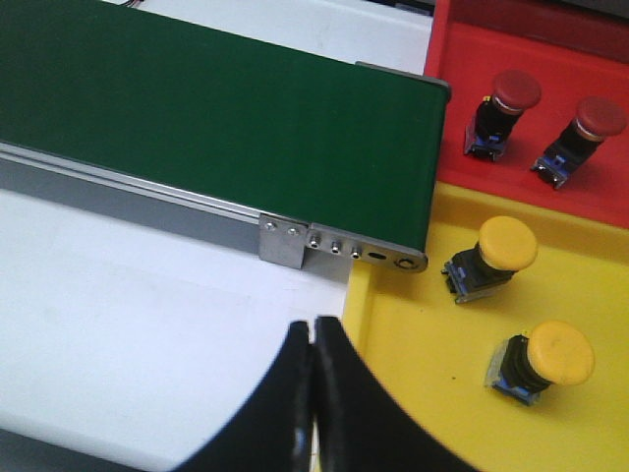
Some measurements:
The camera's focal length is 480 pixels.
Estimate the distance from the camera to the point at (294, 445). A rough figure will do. 7 centimeters.
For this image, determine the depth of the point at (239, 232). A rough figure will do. 38 centimeters.
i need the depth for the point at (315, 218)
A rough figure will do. 31 centimeters.
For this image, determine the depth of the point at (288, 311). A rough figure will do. 35 centimeters.
